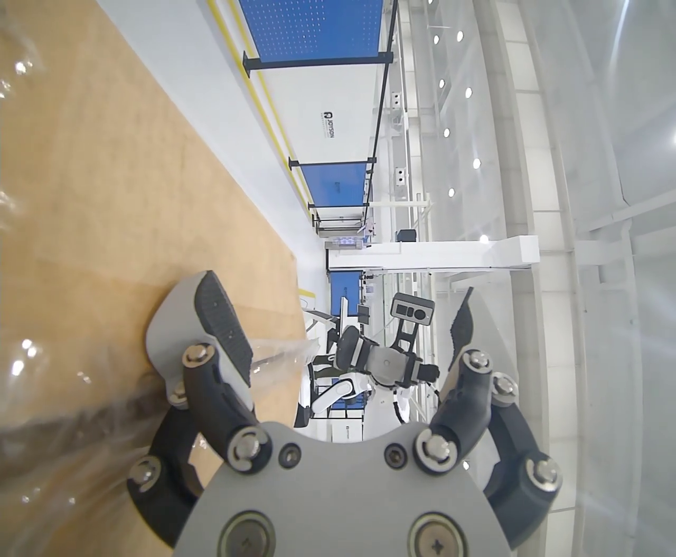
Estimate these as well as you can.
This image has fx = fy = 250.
measured depth of the point at (460,171):
20 ft
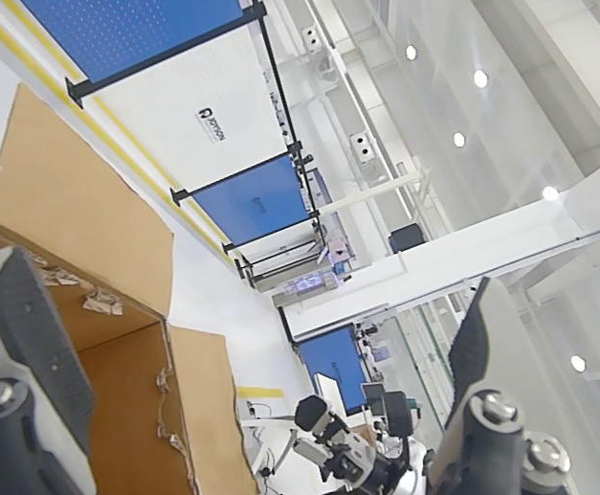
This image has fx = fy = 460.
measured depth of the point at (15,73):
6 ft
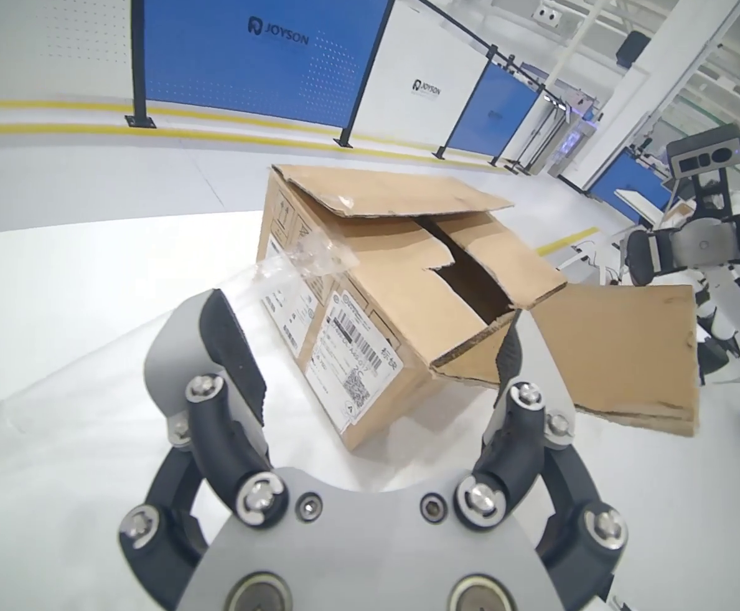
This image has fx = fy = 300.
measured depth of the point at (349,99):
7 ft
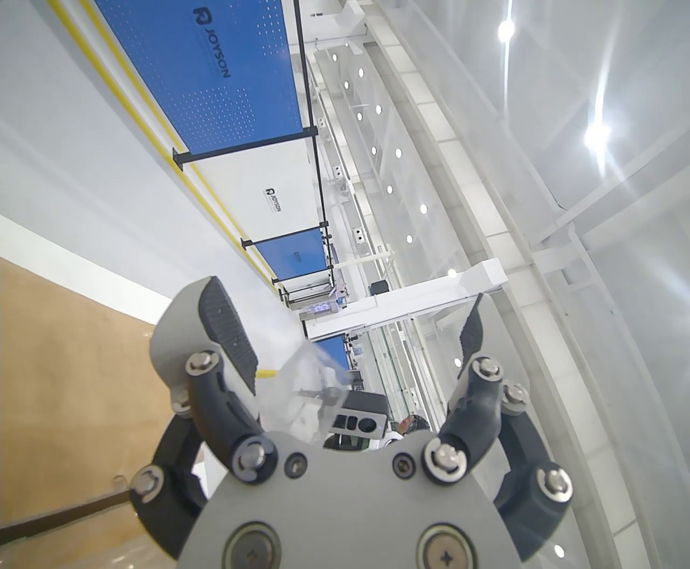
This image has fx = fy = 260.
measured depth of the point at (560,81):
12 ft
